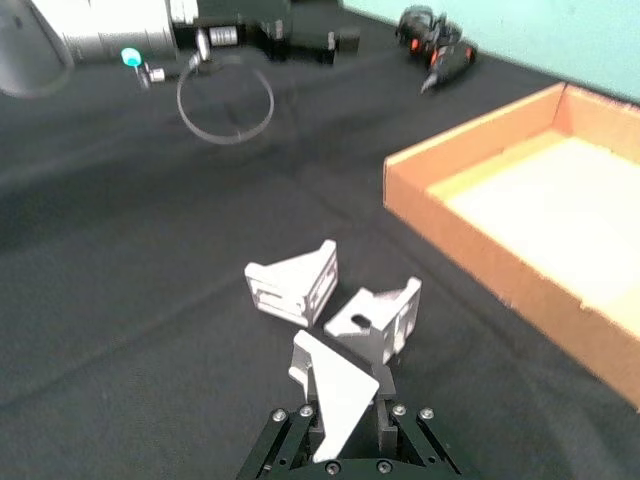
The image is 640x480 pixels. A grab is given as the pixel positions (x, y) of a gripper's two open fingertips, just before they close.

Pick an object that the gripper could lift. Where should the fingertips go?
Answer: [[243, 310], [352, 279]]

